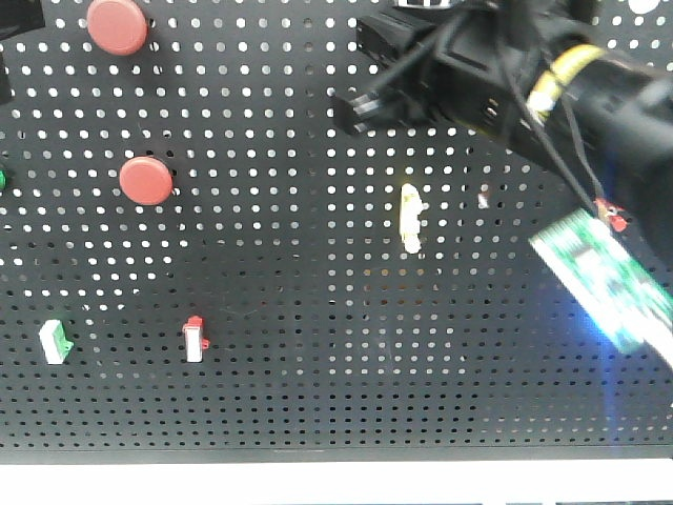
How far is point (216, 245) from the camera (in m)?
0.443
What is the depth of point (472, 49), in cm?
24.6
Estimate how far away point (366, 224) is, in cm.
44.1
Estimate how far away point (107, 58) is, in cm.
37.7
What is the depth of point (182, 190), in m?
0.420
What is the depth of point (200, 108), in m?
0.394
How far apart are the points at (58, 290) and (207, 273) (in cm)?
13.5
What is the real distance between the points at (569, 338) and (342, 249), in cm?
23.6
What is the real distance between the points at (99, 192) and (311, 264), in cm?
18.6
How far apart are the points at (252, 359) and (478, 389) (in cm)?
22.9
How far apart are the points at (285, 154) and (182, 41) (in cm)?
10.9
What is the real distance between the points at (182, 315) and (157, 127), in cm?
17.1
